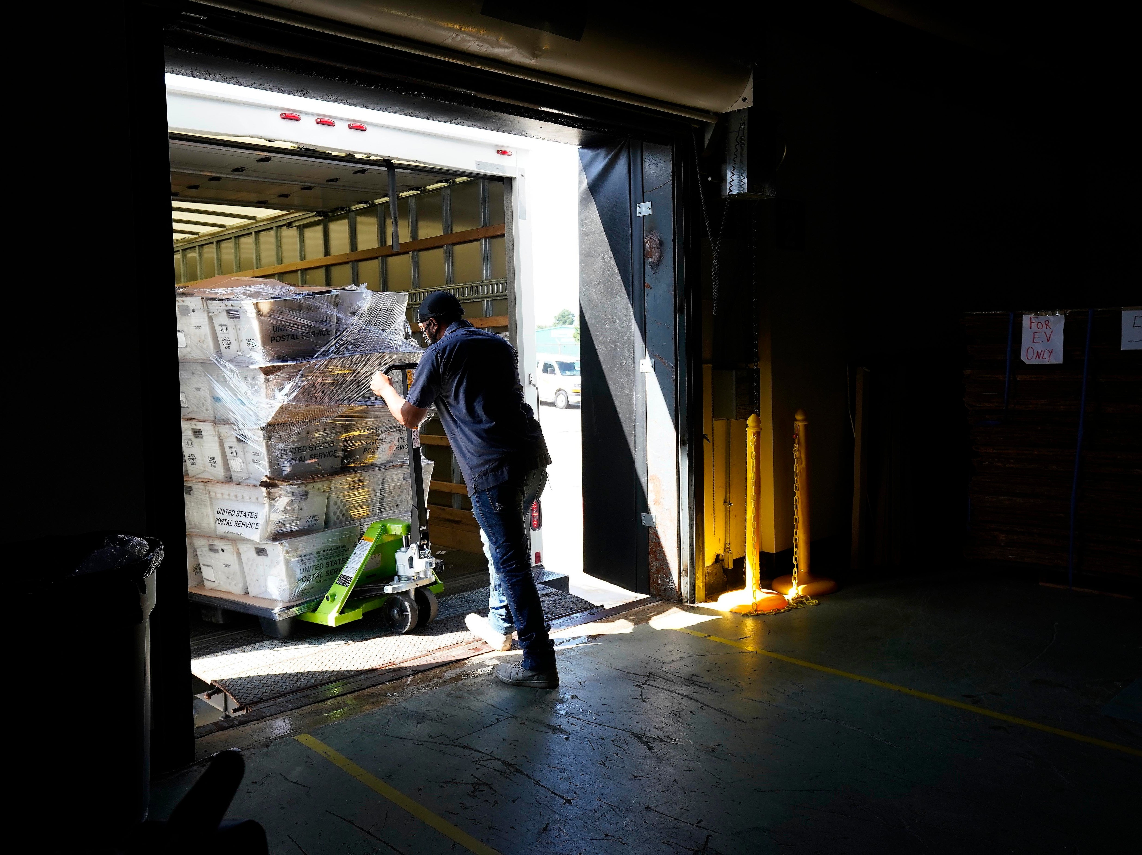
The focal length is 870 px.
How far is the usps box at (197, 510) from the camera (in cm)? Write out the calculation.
Edge pixels: (197, 479), (200, 533)
True span ≈ 36.3 cm
Apparent span = √((200 − 197)² + (533 − 479)²) = 54 px
Depth = focal length × true span ÷ apparent span = 870 × 36.3 ÷ 54 = 584.8 cm
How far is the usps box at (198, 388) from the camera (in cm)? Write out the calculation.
Edge pixels: (195, 362), (198, 420)
True span ≈ 38.6 cm
Apparent span = √((198 − 195)² + (420 − 362)²) = 58 px
Depth = focal length × true span ÷ apparent span = 870 × 38.6 ÷ 58 = 579.0 cm
